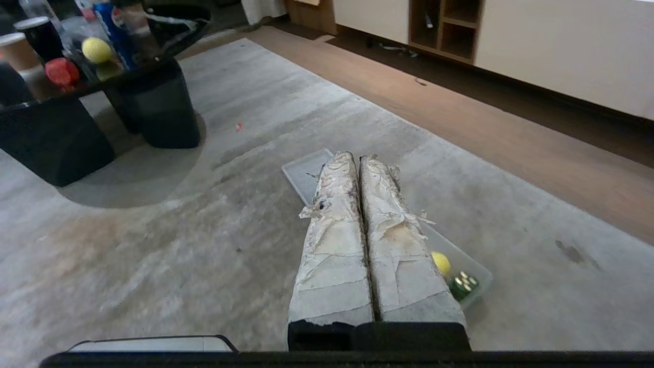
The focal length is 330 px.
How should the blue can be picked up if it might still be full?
grip it gently and keep it upright
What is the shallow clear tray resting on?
the grey floor
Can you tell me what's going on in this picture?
A gripper with worn, tape-wrapped fingers reaches over a clear tray on a grey floor, with a cluttered dark table to the left and pale cabinets behind.
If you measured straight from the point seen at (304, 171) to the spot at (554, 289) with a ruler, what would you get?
~78.0 cm.
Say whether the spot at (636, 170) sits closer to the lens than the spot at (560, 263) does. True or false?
False.
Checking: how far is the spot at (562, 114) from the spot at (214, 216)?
~131.2 cm.
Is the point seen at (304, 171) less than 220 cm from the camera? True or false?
True.
